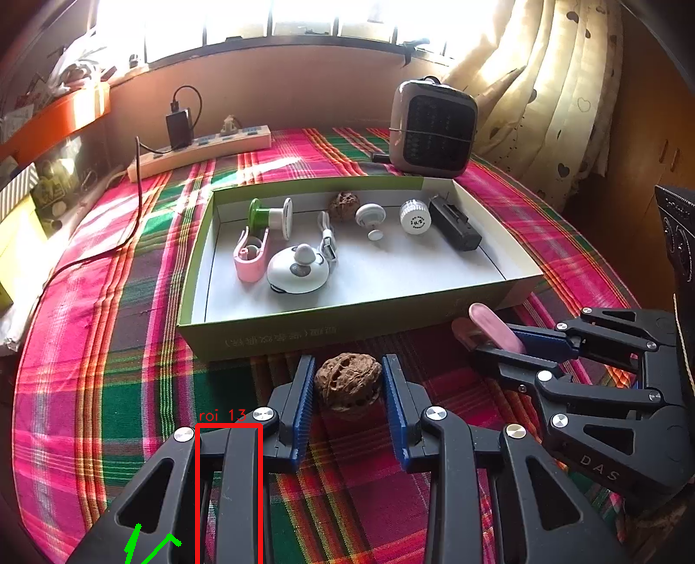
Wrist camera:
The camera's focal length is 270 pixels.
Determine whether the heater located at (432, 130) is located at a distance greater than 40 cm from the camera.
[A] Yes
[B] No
[B]
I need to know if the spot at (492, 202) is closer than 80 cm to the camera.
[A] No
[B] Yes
[B]
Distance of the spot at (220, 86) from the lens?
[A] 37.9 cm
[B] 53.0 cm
[A]
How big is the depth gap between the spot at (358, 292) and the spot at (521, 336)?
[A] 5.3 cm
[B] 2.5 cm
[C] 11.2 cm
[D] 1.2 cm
[A]
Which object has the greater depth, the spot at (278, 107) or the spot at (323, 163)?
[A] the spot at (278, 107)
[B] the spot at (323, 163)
[A]
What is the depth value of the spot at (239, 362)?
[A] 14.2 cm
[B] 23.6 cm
[A]
